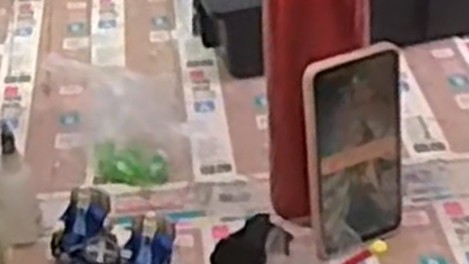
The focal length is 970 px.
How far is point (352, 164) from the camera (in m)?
0.720
